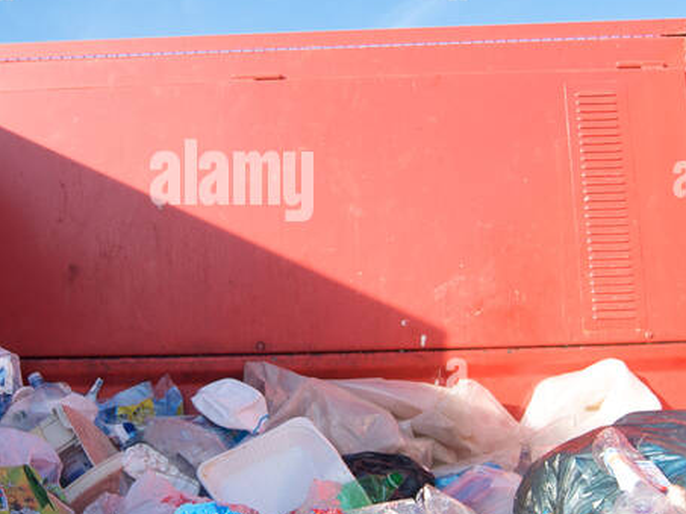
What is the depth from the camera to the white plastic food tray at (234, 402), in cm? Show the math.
Opposite edges: (192, 403), (267, 403)
True size parallel to the image plane ≈ 27.9 cm
Apparent size = 267 - 192 = 75 px
Focal length ≈ 920 px
Distance from the camera = focal length × true size / apparent size = 920 × 27.9 / 75 = 342.2 cm
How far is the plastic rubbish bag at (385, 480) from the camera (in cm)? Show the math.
Opposite edges: (345, 456), (435, 483)
True size parallel to the image plane ≈ 30.3 cm
Apparent size = √((435 - 345)² + (483 - 456)²) = 94 px
Distance from the camera = focal length × true size / apparent size = 920 × 30.3 / 94 = 296.6 cm
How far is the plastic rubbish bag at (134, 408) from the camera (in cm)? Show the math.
Opposite edges: (103, 430), (177, 385)
True size parallel to the image plane ≈ 32.7 cm
Apparent size = √((177 - 103)² + (430 - 385)²) = 87 px
Distance from the camera = focal length × true size / apparent size = 920 × 32.7 / 87 = 345.8 cm
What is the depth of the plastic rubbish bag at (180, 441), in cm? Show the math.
Opposite edges: (156, 416), (212, 458)
True size parallel to the image plane ≈ 25.0 cm
Apparent size = √((212 - 156)² + (458 - 416)²) = 70 px
Distance from the camera = focal length × true size / apparent size = 920 × 25.0 / 70 = 328.6 cm
